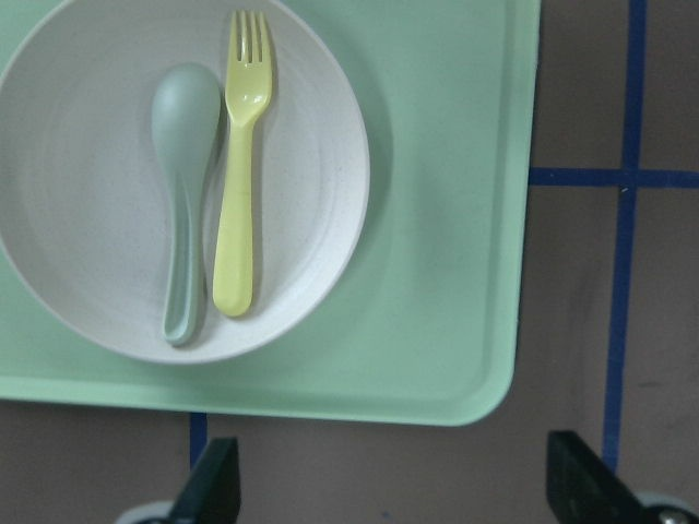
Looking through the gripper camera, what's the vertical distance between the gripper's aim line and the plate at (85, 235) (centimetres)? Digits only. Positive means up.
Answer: 6.0
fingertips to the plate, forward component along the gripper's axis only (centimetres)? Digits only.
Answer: 13.0
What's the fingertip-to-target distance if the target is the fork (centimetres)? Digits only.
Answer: 20.5
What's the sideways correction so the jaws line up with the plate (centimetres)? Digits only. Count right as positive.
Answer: -16.3
